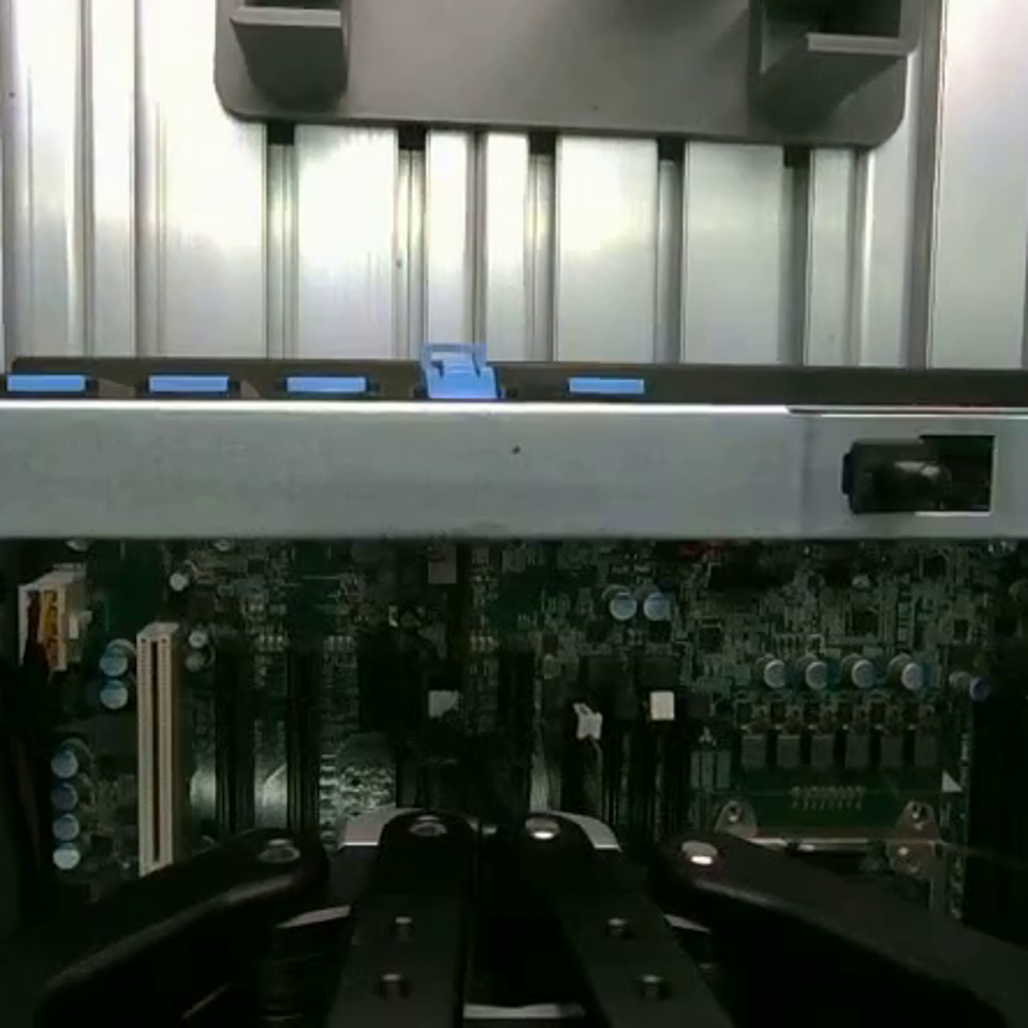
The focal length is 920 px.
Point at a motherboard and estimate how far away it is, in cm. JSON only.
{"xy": [776, 693], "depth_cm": 26.8}
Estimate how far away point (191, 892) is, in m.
0.094
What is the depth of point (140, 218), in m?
0.272
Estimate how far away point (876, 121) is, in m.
0.277
